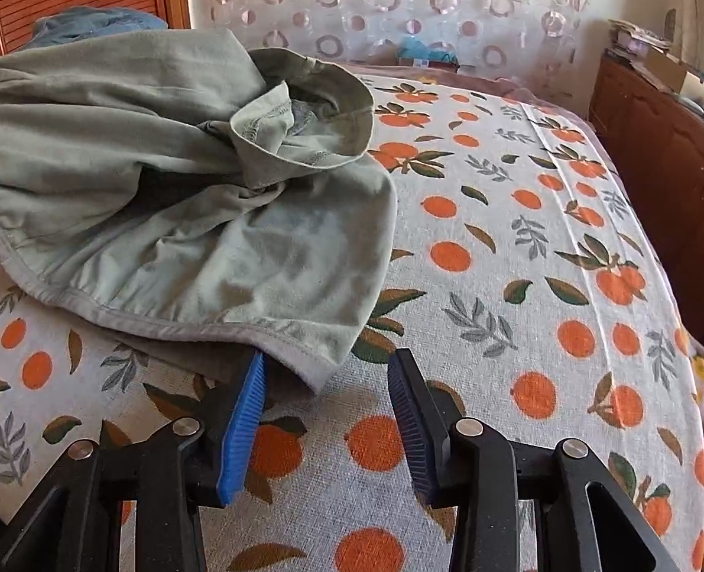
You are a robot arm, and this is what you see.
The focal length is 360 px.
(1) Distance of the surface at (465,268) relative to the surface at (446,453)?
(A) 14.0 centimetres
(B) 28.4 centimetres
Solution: A
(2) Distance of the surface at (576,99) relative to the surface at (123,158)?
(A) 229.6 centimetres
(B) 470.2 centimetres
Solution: A
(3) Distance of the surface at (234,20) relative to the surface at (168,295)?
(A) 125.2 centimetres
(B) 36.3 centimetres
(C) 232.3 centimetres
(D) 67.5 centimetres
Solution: C
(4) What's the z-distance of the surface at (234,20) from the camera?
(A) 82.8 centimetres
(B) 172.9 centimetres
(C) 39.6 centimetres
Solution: B
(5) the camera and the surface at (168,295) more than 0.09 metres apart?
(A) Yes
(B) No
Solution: A
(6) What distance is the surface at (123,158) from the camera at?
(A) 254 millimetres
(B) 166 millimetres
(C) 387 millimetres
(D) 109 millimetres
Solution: B
